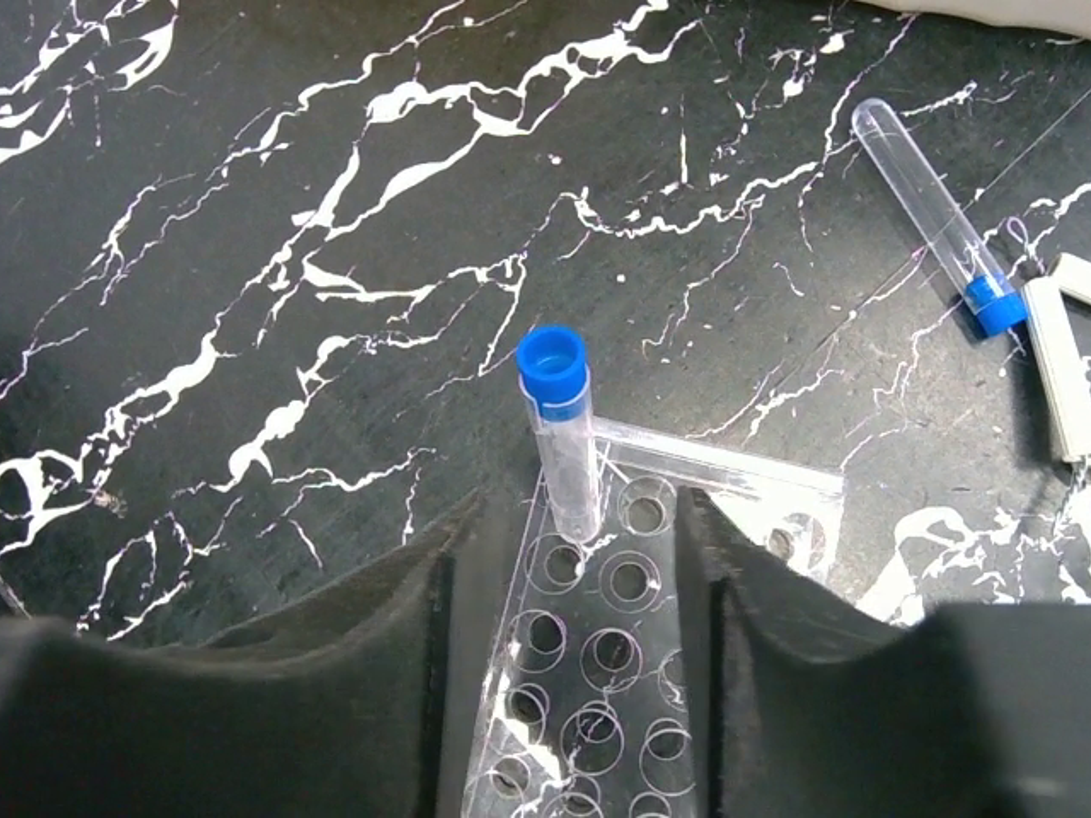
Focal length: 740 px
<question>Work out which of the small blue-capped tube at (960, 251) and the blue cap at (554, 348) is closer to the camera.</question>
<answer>Looks like the blue cap.</answer>
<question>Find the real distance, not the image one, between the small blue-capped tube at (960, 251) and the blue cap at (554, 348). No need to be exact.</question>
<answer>I'd say 15cm.</answer>
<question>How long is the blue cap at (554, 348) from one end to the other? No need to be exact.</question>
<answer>Maybe 2cm.</answer>
